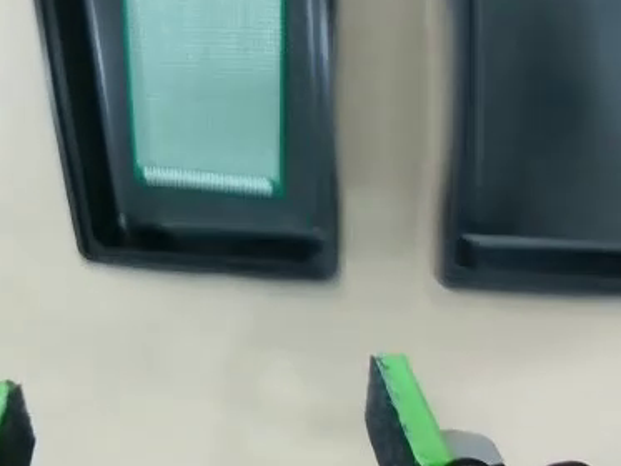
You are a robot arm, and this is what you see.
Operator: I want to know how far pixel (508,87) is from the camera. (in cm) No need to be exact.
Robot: It's about 26 centimetres away.
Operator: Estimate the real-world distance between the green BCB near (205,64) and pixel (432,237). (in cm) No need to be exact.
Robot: Somewhere around 14 centimetres.
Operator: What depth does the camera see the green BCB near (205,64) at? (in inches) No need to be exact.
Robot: It's 11 inches away.
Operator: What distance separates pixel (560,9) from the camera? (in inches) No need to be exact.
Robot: Close to 9 inches.
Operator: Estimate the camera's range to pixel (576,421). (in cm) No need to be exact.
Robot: Depth: 33 centimetres.
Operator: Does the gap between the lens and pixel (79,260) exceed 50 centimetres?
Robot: nope
